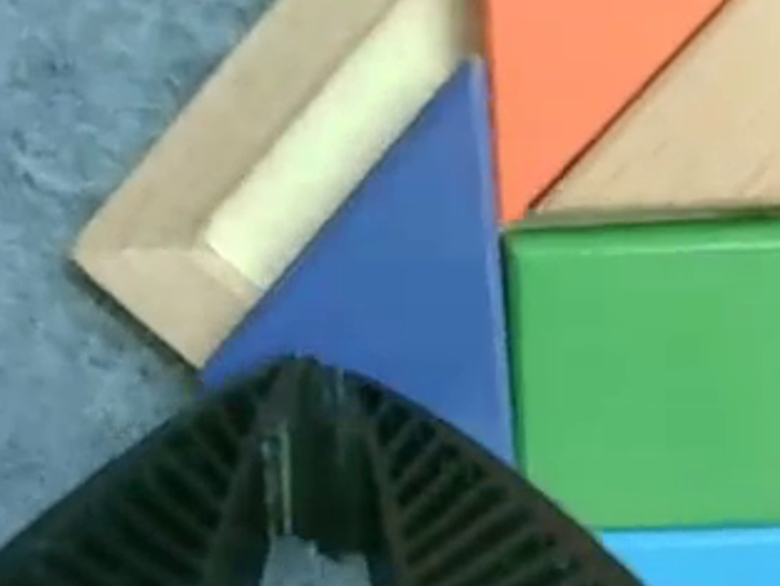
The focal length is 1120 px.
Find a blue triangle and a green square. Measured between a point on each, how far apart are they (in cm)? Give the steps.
Blue triangle: at (390, 297), depth ≈ 12.4 cm
Green square: at (666, 340), depth ≈ 12.6 cm
Gap across the image ≈ 3.1 cm
Depth gap = 12.6 - 12.4 = 0.2 cm
Total distance = √(gap across the image² + depth gap²) = √(3.1² + 0.2²) = 3.1 cm
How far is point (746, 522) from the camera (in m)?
0.13
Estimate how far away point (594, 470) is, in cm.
13.0
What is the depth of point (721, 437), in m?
0.13
